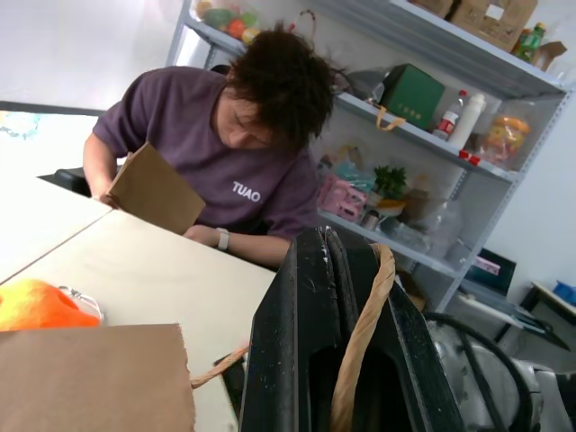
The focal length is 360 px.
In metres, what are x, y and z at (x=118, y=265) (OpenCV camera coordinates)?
(-0.224, 0.066, 0.464)

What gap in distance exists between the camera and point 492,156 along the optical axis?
4.871 ft

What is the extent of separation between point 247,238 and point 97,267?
0.454m

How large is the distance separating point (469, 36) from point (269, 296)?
156.1 centimetres

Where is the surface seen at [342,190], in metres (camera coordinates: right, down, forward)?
(0.236, -0.113, 1.567)

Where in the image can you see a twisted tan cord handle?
(360,334)

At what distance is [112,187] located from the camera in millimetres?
701

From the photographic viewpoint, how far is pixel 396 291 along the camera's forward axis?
71 mm

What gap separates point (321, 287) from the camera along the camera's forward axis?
6.8 centimetres

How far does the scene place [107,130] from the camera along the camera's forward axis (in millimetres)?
873

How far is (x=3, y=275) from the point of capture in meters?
0.356

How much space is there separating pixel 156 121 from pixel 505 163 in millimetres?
1380

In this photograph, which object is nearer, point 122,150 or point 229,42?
point 122,150

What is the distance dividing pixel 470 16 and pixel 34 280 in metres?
1.573

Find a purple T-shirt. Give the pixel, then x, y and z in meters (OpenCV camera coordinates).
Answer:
[193, 135], at (-0.227, -0.193, 0.851)

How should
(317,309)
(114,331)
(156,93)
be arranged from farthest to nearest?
(156,93)
(114,331)
(317,309)

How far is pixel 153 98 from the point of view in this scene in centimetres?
83.9

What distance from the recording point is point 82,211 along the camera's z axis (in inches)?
21.54

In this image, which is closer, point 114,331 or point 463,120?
point 114,331
